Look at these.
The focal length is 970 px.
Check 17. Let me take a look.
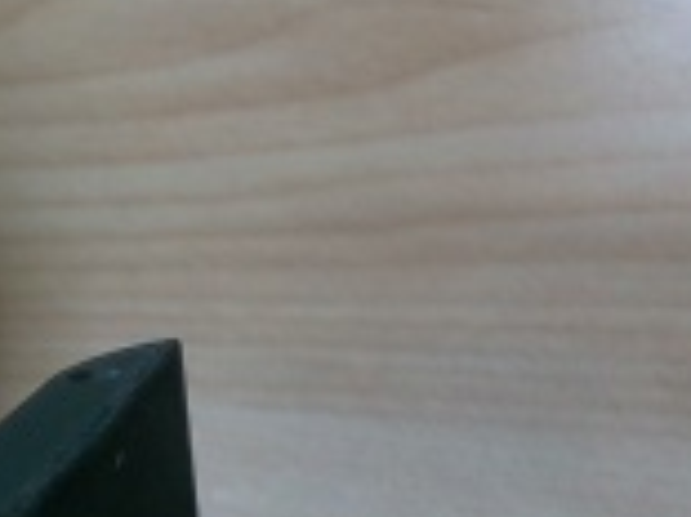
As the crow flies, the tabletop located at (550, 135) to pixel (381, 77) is 33 mm.
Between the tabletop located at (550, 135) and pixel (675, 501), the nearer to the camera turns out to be pixel (675, 501).
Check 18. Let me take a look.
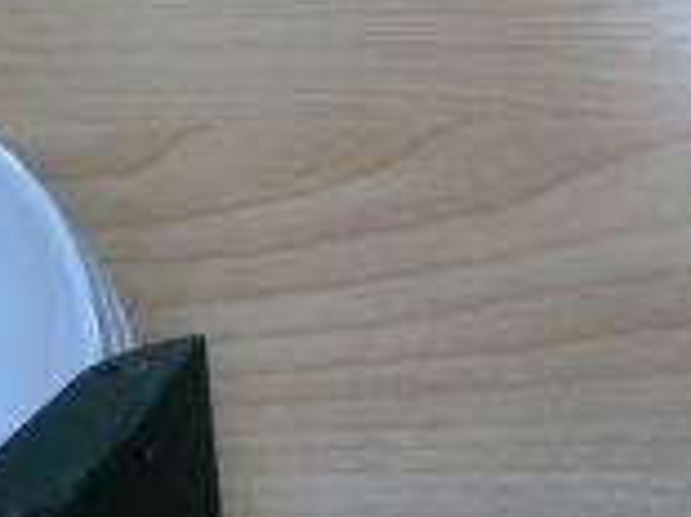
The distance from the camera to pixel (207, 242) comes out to 189 mm.
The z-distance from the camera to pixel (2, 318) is 166 mm.
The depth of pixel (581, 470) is 139 mm.
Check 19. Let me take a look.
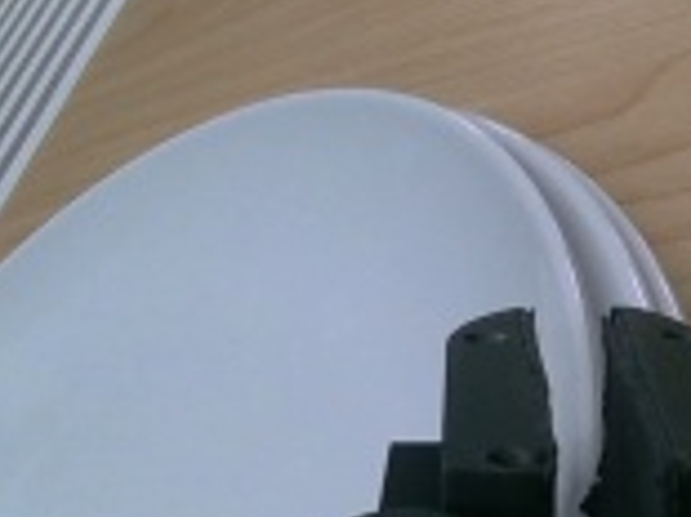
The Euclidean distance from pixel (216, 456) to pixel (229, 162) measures 62 mm.
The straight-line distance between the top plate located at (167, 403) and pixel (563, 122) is 103 mm.
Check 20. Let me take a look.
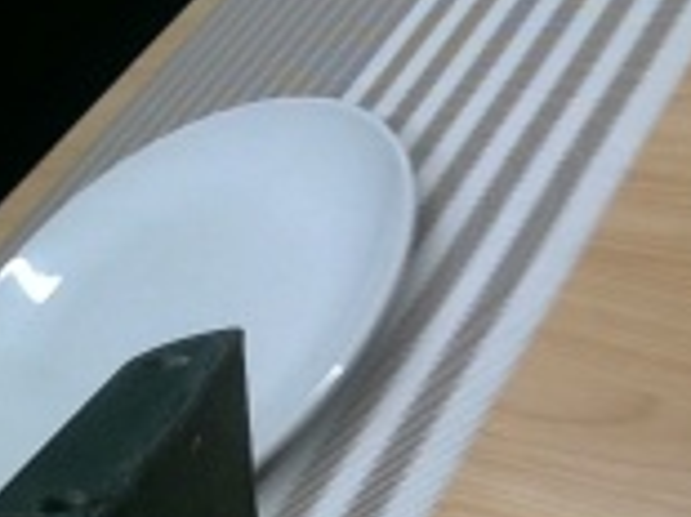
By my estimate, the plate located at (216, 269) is 379 mm from the camera.
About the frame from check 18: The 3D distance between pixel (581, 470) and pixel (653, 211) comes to 52 mm.
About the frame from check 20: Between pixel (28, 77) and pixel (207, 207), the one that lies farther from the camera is pixel (28, 77).
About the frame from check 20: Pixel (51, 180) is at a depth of 509 mm.
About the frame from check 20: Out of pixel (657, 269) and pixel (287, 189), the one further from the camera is pixel (287, 189).
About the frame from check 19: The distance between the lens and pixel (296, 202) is 202 mm.
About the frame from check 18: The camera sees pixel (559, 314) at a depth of 158 mm.
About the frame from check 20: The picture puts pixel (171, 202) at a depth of 418 mm.
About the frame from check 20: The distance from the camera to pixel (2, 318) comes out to 408 mm.
